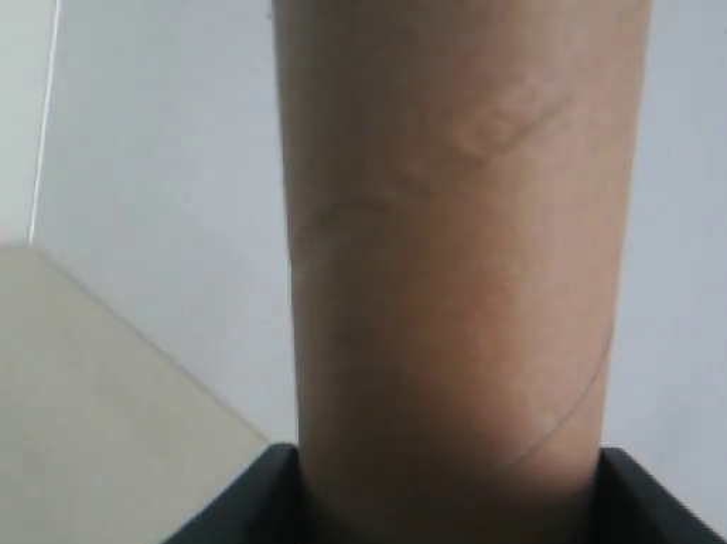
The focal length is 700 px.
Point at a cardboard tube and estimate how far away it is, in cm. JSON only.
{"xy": [460, 130], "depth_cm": 8.0}
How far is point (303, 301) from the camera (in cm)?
9.7
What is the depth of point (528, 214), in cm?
8.4
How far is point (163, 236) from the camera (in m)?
0.775
